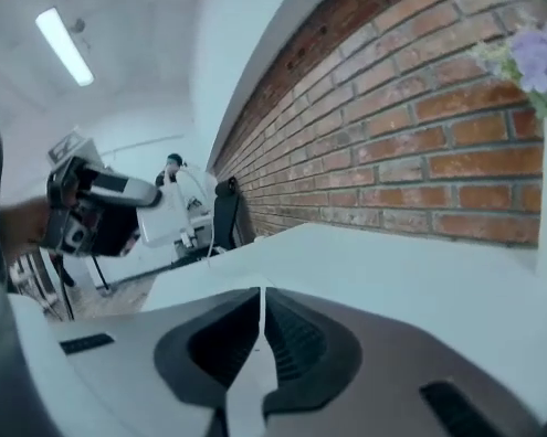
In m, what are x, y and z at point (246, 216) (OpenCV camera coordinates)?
(-0.252, -0.015, 1.574)

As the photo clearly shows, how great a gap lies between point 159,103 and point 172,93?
0.304m

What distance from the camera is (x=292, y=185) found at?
29.61 inches

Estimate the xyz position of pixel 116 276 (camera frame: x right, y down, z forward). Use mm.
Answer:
(-2427, 964, 1931)

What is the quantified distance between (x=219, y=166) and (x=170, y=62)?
189.5cm

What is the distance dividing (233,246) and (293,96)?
1.248 metres

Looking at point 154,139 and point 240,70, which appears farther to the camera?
point 154,139

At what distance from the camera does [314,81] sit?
44.2 cm

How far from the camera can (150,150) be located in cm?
218.4

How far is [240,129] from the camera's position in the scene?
3.656ft

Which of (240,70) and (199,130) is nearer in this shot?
(240,70)

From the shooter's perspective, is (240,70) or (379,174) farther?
(240,70)

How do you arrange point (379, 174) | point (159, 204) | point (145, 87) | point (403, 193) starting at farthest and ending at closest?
point (145, 87)
point (379, 174)
point (403, 193)
point (159, 204)

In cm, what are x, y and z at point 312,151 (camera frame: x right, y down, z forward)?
(14.2, -23.9, 56.9)

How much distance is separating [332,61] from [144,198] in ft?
1.898

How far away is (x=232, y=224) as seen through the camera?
1.436m

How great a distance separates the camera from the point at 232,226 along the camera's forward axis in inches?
56.86

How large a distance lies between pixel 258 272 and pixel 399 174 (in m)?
0.407

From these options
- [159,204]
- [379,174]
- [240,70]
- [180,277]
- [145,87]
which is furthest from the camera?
[145,87]

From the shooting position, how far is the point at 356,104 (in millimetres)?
362

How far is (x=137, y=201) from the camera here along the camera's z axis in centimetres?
14.6

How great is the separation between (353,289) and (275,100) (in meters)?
0.769

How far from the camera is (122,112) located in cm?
182.8
